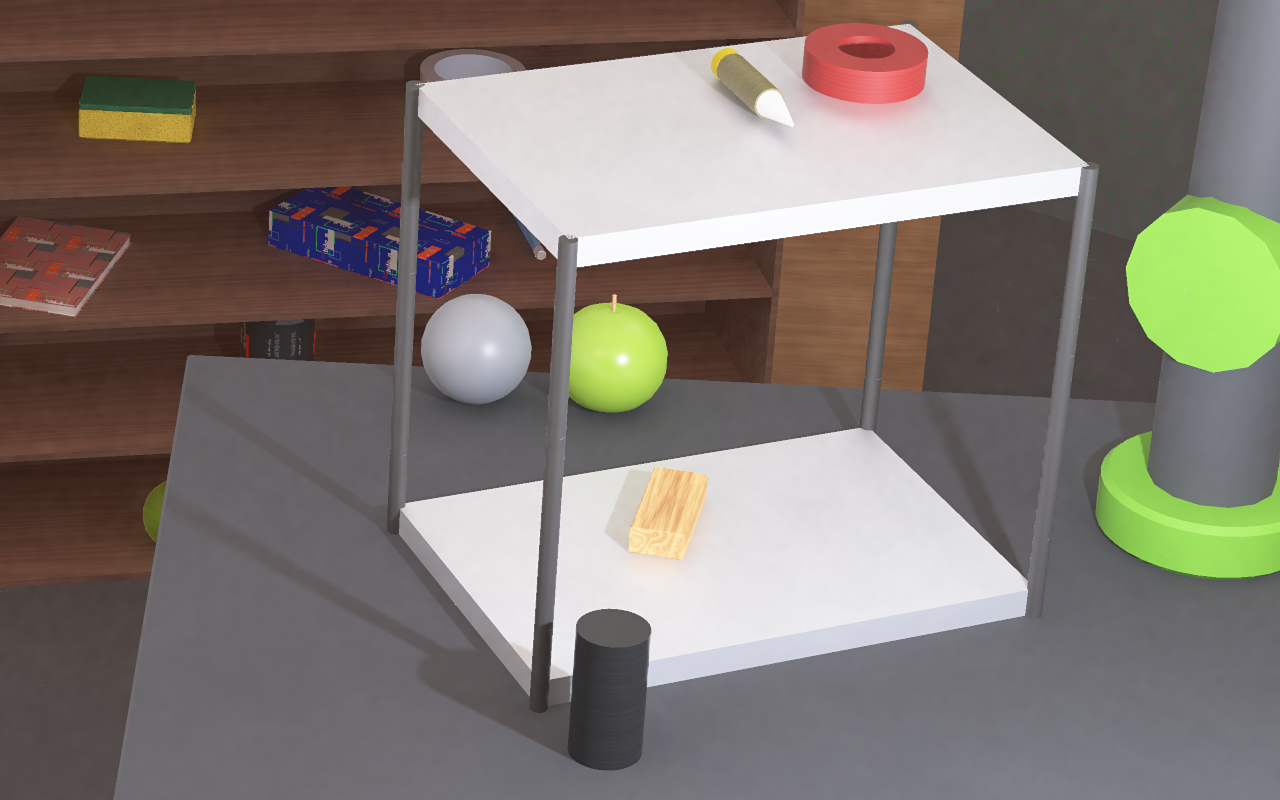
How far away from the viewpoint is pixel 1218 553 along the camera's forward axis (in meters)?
2.398

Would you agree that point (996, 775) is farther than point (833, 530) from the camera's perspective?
No

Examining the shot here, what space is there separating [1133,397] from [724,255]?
24.70 inches

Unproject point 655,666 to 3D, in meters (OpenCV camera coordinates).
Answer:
(0.008, 0.144, 2.261)

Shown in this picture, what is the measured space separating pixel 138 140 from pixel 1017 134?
1.858m

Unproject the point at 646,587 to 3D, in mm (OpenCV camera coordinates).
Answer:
(4, 104, 2327)

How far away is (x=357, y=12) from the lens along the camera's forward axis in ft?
12.951

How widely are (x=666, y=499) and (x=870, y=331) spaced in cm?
18.5

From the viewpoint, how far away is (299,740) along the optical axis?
2.195 m

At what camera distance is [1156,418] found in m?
2.428

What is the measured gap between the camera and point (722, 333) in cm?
430.2

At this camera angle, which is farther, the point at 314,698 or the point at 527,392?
the point at 527,392

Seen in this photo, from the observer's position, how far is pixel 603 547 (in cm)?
236.3

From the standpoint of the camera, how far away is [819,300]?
439.6 centimetres

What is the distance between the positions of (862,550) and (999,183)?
26.8 centimetres

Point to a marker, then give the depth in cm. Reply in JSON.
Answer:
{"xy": [750, 86], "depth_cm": 226.0}

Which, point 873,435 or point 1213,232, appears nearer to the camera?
point 1213,232

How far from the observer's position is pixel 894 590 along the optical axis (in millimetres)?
2342
